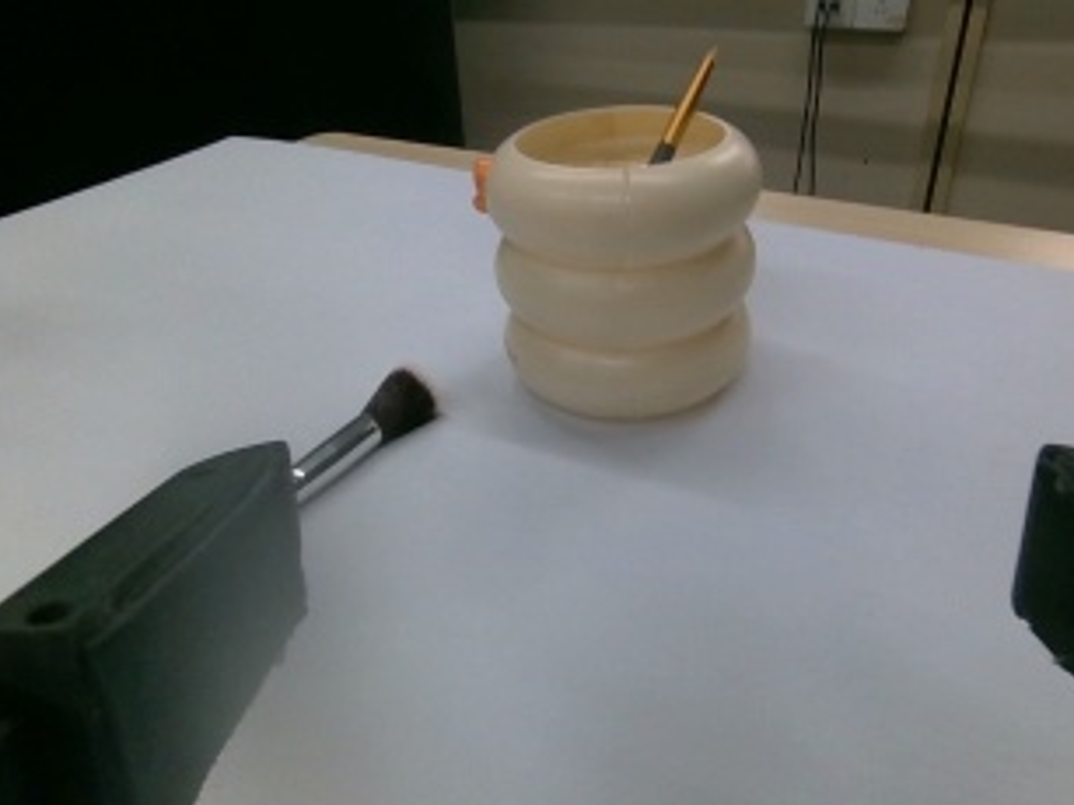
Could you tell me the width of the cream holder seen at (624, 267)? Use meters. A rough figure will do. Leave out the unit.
0.10
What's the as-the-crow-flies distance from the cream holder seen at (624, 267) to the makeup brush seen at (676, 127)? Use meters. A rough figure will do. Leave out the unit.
0.07
